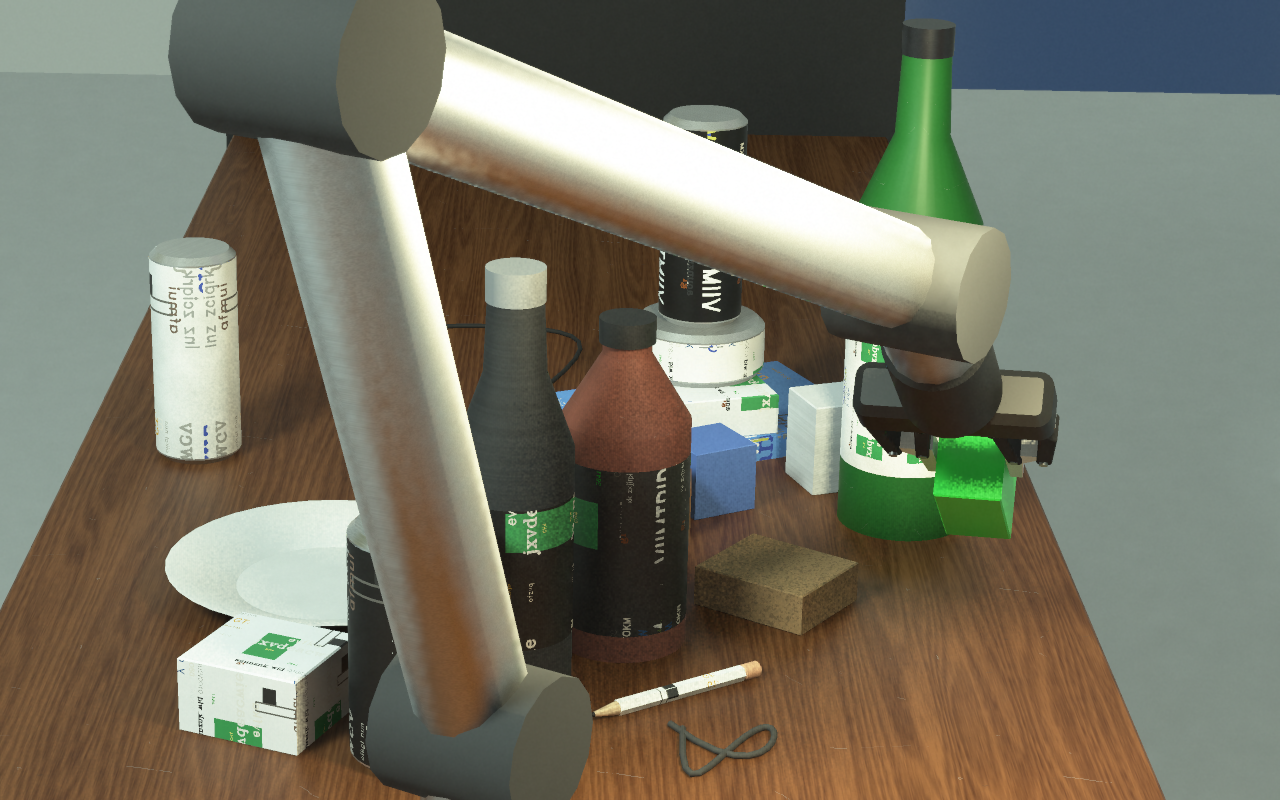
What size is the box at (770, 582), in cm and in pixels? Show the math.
Physical size ≈ 8.5 cm
Edges: (700, 563), (848, 604)
Size in pixels = sqrt((848 - 700)^2 + (604 - 563)^2) = 154 px
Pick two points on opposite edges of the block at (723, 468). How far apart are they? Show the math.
Physical size ≈ 5.6 cm
Edges: (723, 424), (723, 514)
Size in pixels = 514 - 424 = 90 px
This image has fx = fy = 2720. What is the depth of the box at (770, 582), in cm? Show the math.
Depth = focal length * physical size / size in pixels = 2720 * 8.5 / 154 = 150.1 cm
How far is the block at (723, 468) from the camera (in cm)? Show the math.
Depth = focal length * physical size / size in pixels = 2720 * 5.6 / 90 = 169.2 cm
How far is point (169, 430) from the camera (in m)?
1.688
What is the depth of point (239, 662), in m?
1.336
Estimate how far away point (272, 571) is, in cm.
153.2
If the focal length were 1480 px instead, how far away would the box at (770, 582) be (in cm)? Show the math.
Depth = focal length * physical size / size in pixels = 1480 * 8.5 / 154 = 81.7 cm
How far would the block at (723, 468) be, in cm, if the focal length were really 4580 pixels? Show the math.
Depth = focal length * physical size / size in pixels = 4580 * 5.6 / 90 = 285.0 cm
